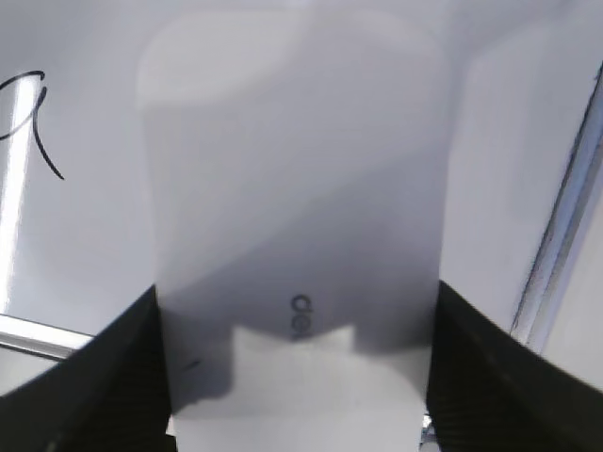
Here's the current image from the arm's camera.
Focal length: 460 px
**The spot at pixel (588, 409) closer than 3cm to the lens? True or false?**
false

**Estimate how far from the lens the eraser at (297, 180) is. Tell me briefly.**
Maybe 8.8cm.

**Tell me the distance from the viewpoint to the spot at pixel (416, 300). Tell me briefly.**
About 9.9cm from the camera.

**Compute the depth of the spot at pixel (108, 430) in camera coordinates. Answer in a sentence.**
I'd estimate 7.2cm.

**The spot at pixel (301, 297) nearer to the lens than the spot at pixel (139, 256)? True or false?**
true

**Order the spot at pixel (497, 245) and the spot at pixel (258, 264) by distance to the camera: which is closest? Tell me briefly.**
Should be the spot at pixel (258, 264).

